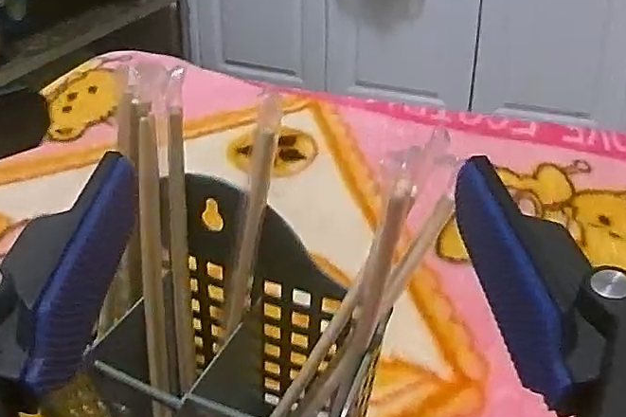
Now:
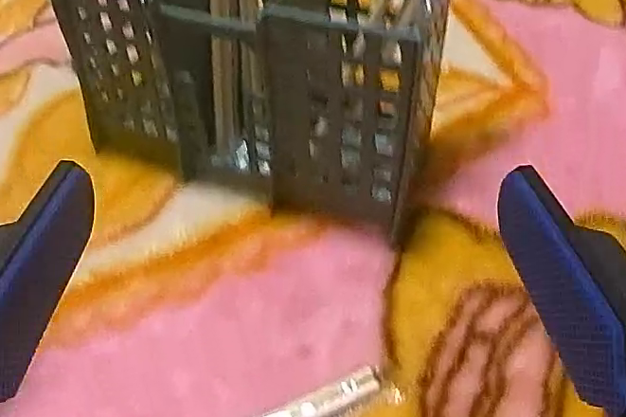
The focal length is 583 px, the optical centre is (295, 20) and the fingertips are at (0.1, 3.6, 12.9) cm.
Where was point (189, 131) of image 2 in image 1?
out of view
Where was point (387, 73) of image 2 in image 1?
out of view
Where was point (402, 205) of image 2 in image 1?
out of view
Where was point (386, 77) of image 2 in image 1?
out of view
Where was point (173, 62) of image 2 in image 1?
[110, 398]
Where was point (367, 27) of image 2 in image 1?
out of view
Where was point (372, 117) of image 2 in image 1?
out of view
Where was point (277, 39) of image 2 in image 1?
[202, 416]
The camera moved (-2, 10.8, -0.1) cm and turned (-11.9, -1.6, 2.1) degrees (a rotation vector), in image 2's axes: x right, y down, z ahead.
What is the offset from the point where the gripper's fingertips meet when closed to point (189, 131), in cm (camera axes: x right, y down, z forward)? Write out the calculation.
In image 1: out of view, so can't triangulate
Depth ~ 27.0 cm
Right of the camera ~ -5.0 cm
Down from the camera ~ 5.3 cm
From the fingertips = (right, down, depth) - fingertips = (-5.0, 5.3, 27.0) - (0.1, 3.6, 12.9) = (-5.1, 1.7, 14.1) cm
If I closed now, would that point be between the fingertips? no
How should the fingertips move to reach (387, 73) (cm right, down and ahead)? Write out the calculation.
In image 1: out of view, so can't triangulate
Depth ~ 20.7 cm
Right of the camera = (x - centre x) * depth / focal length = (387 - 295) * 20.7 / 583 = 3.3 cm
Down from the camera = (y - centre y) * depth / focal length = (73 - 20) * 20.7 / 583 = 1.9 cm
From the fingertips = (right, down, depth) - fingertips = (3.3, 1.9, 20.7) - (0.1, 3.6, 12.9) = (3.2, -1.7, 7.8) cm
If I closed now, would that point be between the fingertips? no
